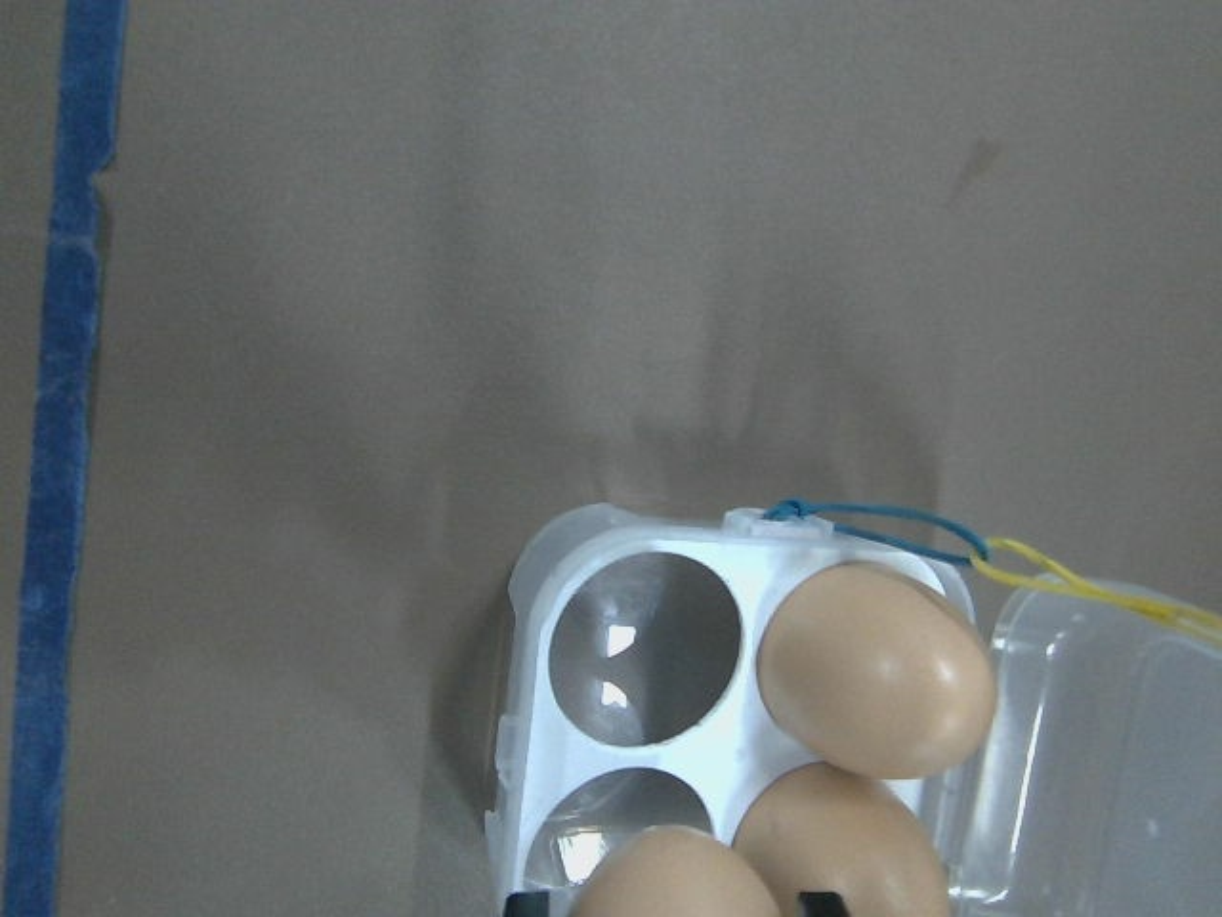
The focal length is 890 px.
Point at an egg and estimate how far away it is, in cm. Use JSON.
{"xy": [871, 667], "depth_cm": 17.1}
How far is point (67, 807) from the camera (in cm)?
18.1
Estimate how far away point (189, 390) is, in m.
0.177
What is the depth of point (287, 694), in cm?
19.1
